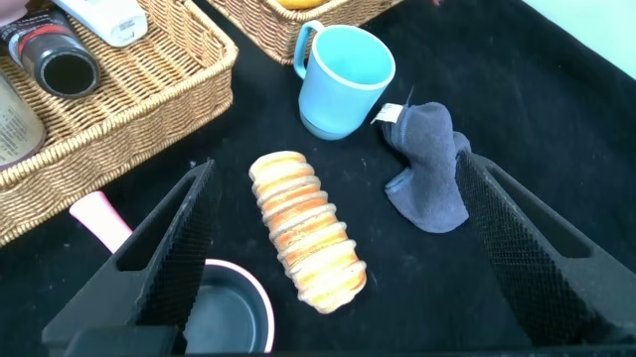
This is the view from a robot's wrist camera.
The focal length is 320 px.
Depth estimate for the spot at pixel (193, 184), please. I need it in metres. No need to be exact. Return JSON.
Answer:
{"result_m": 0.10}
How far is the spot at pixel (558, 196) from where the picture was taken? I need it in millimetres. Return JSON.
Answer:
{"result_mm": 402}
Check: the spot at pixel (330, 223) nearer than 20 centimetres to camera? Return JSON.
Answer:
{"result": false}
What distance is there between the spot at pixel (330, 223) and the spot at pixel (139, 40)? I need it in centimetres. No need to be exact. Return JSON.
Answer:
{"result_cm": 29}
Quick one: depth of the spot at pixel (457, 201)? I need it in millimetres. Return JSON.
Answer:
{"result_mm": 324}
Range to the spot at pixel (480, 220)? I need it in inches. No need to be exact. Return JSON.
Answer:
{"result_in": 4}
